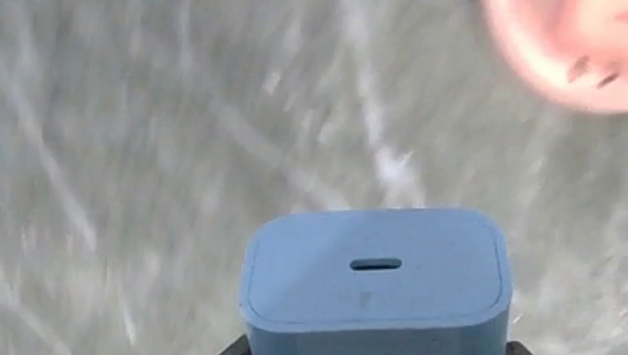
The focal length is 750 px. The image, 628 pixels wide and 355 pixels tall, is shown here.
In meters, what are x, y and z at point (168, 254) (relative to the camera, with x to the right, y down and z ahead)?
(-0.061, 0.034, 0.329)

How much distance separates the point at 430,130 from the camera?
314 millimetres

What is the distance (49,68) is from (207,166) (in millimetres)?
76

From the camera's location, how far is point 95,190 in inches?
13.06

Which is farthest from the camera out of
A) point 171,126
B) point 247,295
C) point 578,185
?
point 171,126

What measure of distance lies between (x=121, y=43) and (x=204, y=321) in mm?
121

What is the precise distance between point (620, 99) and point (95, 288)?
231 millimetres

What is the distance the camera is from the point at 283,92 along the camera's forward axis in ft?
1.052

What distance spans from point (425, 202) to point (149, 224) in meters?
0.118

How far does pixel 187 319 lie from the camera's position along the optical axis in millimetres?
329

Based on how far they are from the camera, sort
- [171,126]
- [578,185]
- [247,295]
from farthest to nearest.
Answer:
[171,126], [578,185], [247,295]

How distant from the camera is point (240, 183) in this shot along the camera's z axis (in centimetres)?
32.4

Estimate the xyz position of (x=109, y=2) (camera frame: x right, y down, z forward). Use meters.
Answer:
(-0.082, -0.070, 0.328)

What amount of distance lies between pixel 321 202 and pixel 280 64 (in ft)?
0.195

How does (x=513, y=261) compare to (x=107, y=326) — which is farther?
(x=107, y=326)

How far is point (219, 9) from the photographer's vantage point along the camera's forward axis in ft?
1.060

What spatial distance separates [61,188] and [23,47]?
59 mm

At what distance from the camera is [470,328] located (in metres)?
0.106

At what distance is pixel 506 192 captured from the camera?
0.311m

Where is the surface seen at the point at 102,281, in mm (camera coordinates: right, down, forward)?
(-90, 46, 333)

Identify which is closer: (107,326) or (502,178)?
(502,178)

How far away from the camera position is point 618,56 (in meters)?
0.237
